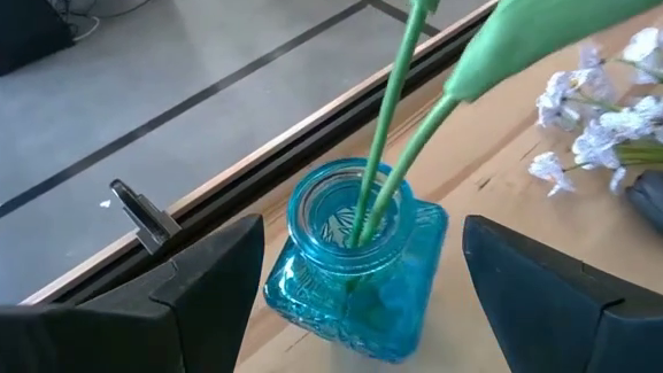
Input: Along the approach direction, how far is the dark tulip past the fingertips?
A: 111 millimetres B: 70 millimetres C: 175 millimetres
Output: A
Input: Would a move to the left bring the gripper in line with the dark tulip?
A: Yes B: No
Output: B
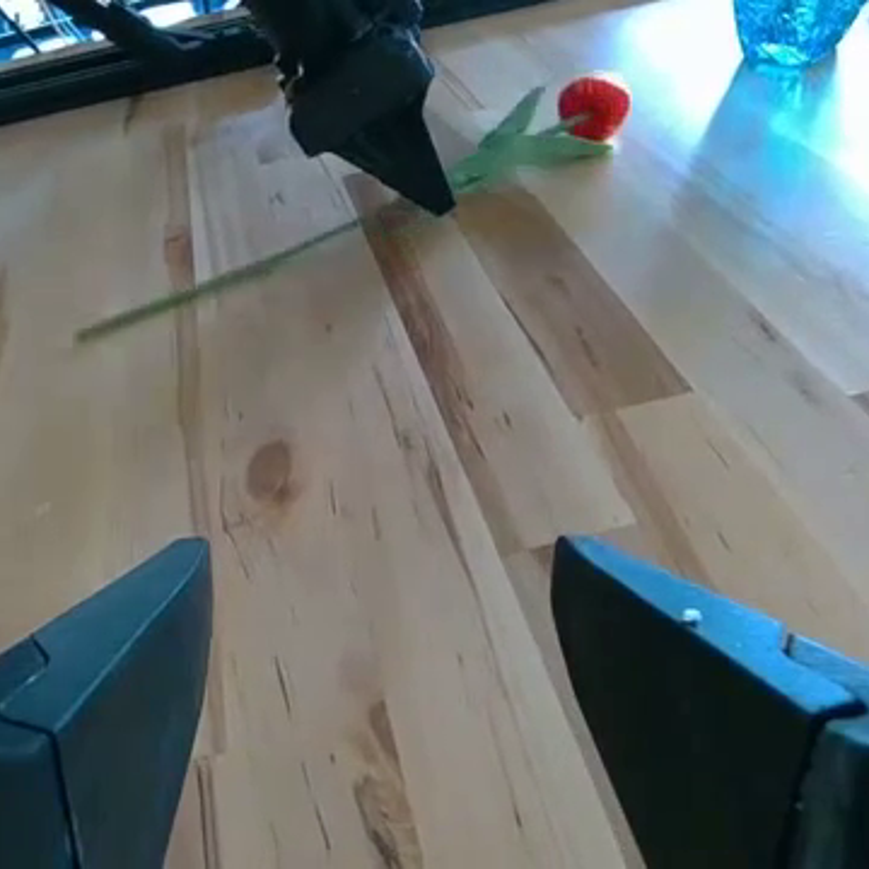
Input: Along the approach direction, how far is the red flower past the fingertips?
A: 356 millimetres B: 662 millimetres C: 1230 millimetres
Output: A
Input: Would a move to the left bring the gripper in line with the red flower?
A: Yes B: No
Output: B
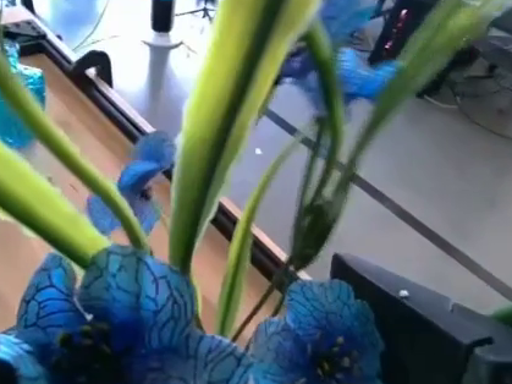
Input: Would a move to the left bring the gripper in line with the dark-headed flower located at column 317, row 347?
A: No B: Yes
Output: A
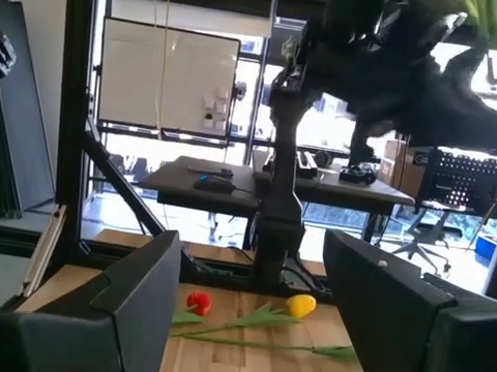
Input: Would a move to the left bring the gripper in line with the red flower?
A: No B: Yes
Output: B
